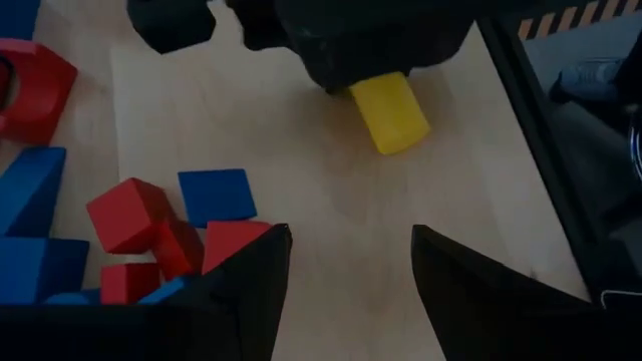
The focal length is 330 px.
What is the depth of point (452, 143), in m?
0.196
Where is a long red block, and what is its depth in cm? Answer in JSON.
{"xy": [231, 235], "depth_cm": 16.3}
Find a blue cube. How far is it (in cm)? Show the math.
Pixel: (217, 194)
Edges: (185, 201), (249, 188)
Span in pixels = √((249 - 185)² + (201 - 188)²) = 65 px
Physical span ≈ 3.6 cm
Distance = focal length · physical span / span in pixels = 330 · 3.6 / 65 = 18.3 cm
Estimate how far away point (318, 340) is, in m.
0.175
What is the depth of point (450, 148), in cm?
19.5
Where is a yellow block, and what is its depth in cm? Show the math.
Pixel: (384, 96)
Edges: (367, 123), (415, 98)
Span in pixels = √((415 - 367)² + (123 - 98)²) = 54 px
Physical span ≈ 2.9 cm
Distance = focal length · physical span / span in pixels = 330 · 2.9 / 54 = 17.7 cm
